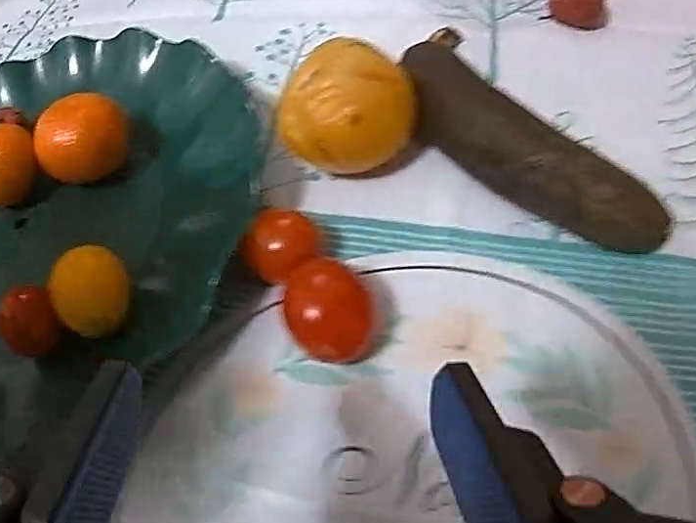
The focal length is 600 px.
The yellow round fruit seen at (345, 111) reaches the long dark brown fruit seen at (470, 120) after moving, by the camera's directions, 0.05m to the right, 0.00m down and 0.00m forward.
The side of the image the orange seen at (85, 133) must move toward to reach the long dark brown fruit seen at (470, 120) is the right.
